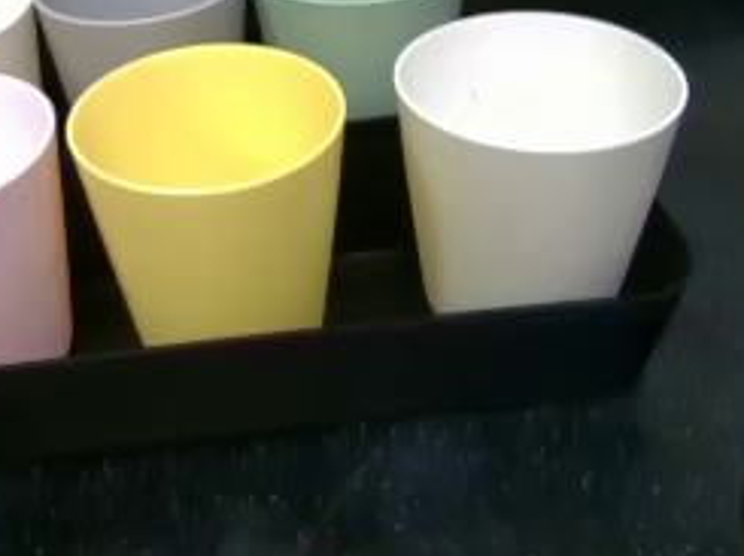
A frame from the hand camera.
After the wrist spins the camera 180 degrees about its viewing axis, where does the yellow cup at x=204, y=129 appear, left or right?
right
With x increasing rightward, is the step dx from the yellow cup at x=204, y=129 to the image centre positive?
yes
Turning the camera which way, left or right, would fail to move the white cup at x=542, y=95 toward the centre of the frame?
left
